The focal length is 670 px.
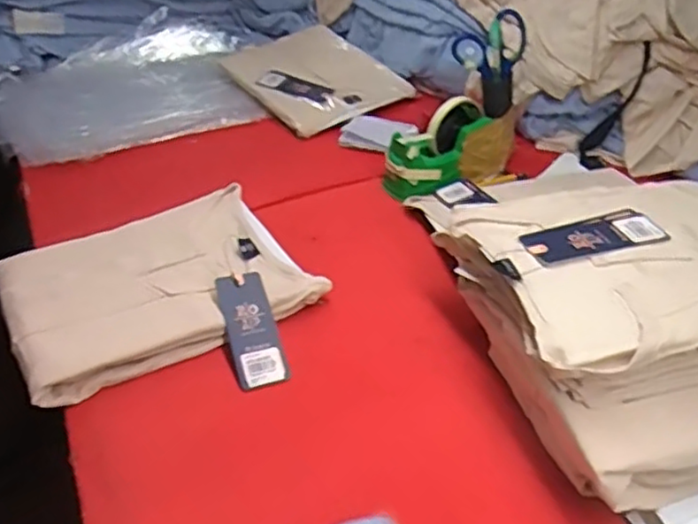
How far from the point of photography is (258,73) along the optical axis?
1.101 m

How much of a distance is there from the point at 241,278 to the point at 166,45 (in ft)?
2.206

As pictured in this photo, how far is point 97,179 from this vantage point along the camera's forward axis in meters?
0.901

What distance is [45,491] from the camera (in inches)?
51.41

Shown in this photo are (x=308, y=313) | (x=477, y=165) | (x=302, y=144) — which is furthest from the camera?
(x=302, y=144)

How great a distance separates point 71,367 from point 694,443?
0.508 meters

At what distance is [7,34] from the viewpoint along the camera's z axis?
1.066 meters

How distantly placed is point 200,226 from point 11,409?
809mm

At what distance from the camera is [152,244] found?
0.725 meters

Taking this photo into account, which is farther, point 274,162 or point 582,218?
point 274,162

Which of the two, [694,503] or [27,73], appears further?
[27,73]

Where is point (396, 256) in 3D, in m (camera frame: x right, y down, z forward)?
(0.054, -0.007, 0.757)

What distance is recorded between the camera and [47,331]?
0.607 meters

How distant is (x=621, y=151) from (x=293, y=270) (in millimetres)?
496

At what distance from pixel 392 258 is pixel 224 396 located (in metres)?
0.254

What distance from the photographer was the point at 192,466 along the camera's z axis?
561mm

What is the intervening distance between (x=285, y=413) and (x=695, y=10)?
0.691 m

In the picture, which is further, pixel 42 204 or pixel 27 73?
pixel 27 73

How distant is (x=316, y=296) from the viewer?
0.672 metres

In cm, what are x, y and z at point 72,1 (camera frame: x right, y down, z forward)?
(-44.8, -42.3, 108.5)

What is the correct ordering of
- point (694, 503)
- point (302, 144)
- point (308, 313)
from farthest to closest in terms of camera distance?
point (302, 144) > point (308, 313) > point (694, 503)

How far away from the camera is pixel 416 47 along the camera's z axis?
105.5cm

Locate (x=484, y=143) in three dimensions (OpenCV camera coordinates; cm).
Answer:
(17.3, -15.1, 85.7)
